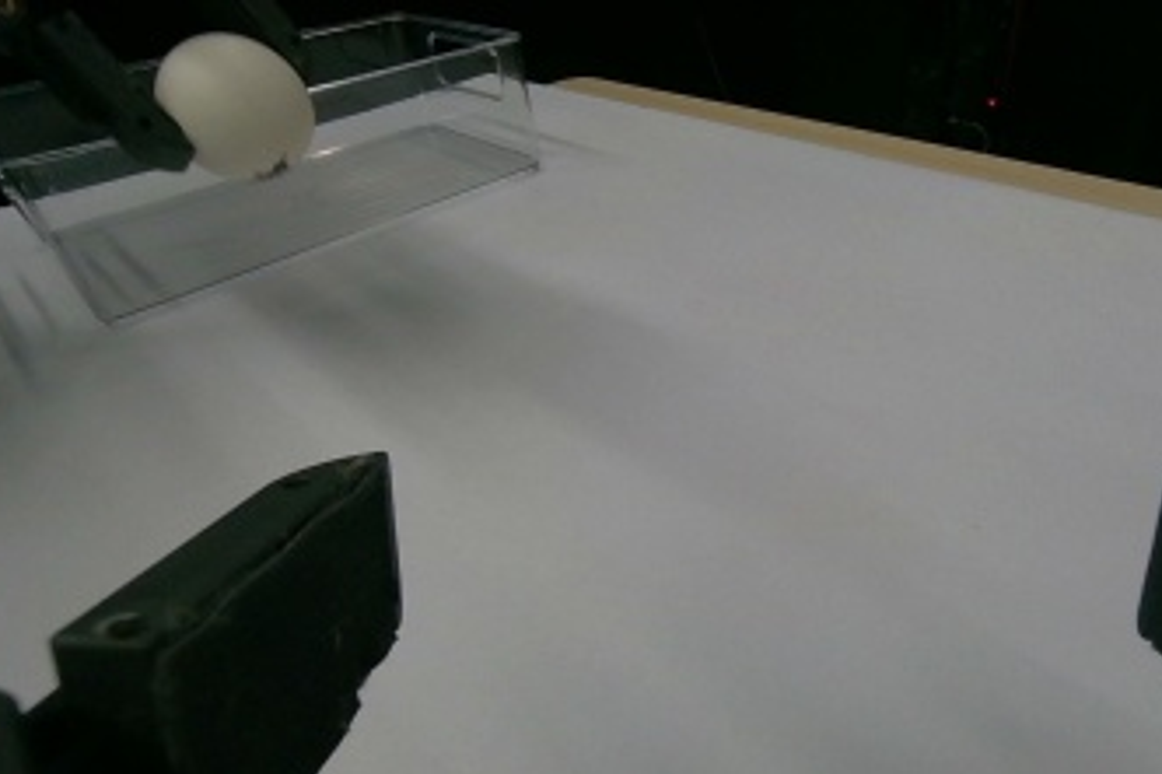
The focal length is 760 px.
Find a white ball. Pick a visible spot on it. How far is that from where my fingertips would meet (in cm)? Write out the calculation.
Where the fingertips would meet: at (751, 464), depth ≈ 11.2 cm
White ball: at (232, 92), depth ≈ 20.8 cm
Ahead = object depth − fingertip depth = 20.8 − 11.2 = 9.6 cm
Right of the fingertips ≈ -13.5 cm
Down from the fingertips ≈ -9.7 cm
Total distance = √(ahead² + right² + down²) = √(9.6² + (-13.5)² + (-9.7)²) = 19.2 cm
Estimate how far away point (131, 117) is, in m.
0.203
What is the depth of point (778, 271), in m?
0.337
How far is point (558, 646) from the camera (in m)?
0.194
